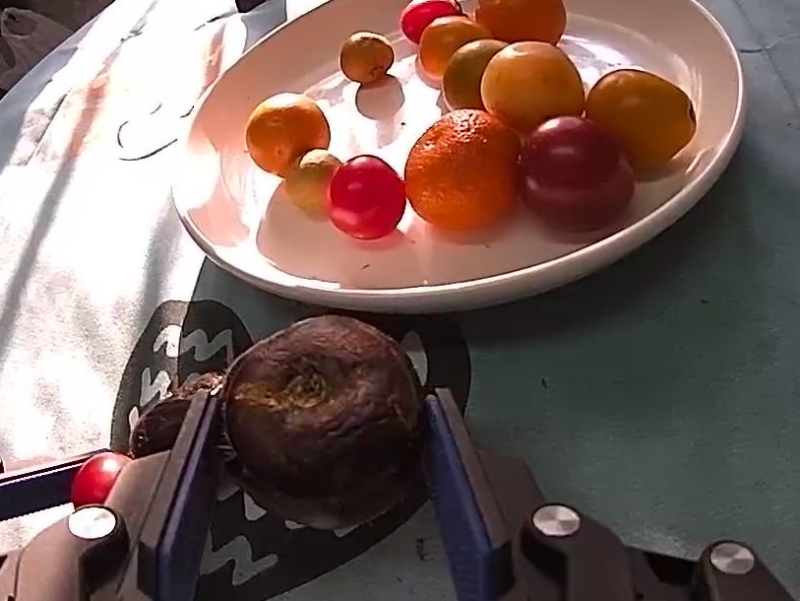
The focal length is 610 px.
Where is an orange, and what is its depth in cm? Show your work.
Location: (459, 174)
Edges: (458, 232), (464, 110)
Size in the image = sqrt((464 - 458)^2 + (232 - 110)^2) = 122 px
Real size: about 4.2 cm
Depth = focal length * real size / size in the image = 610 * 4.2 / 122 = 21.0 cm
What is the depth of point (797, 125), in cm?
18.7
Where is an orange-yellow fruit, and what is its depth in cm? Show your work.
Location: (288, 125)
Edges: (249, 154), (320, 108)
Size in the image = sqrt((320 - 249)^2 + (154 - 108)^2) = 85 px
Real size: about 3.6 cm
Depth = focal length * real size / size in the image = 610 * 3.6 / 85 = 25.8 cm
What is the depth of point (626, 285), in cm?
18.1
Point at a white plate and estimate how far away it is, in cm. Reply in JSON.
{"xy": [628, 19], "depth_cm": 26.2}
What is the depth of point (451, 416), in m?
0.106
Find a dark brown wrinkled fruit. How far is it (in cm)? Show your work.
Location: (327, 396)
Edges: (224, 422), (422, 422)
Size in the image = 422 - 224 = 198 px
Real size: about 3.8 cm
Depth = focal length * real size / size in the image = 610 * 3.8 / 198 = 11.7 cm
